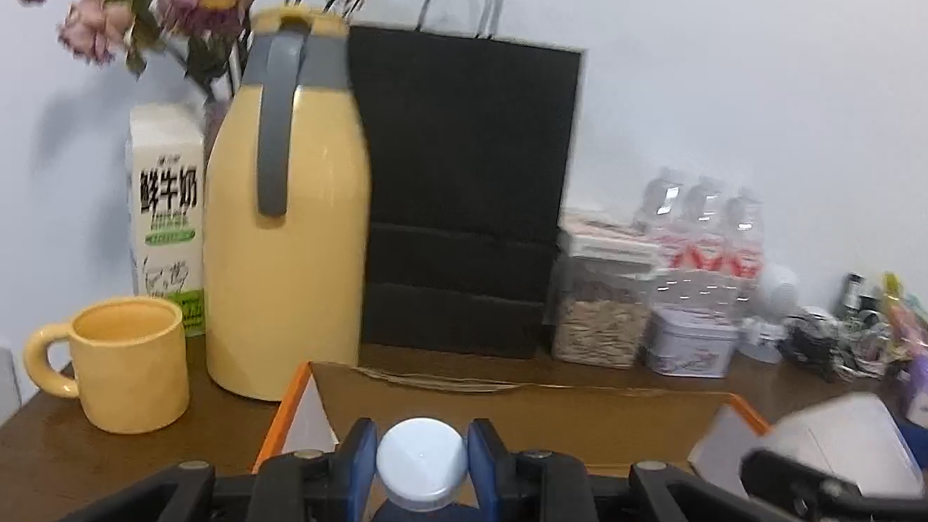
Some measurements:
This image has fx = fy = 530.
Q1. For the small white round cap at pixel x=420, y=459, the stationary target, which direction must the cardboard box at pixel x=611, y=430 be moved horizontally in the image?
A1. left

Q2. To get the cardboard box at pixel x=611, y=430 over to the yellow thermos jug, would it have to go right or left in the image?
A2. left

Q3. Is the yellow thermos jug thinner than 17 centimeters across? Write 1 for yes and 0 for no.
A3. 1

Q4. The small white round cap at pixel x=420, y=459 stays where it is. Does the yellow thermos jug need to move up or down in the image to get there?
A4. down

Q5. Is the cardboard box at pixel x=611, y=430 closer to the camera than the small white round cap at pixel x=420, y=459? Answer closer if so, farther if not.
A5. farther

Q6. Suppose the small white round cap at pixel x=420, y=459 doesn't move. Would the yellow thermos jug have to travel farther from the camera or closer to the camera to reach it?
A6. closer

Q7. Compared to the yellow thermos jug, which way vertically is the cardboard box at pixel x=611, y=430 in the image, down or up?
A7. down

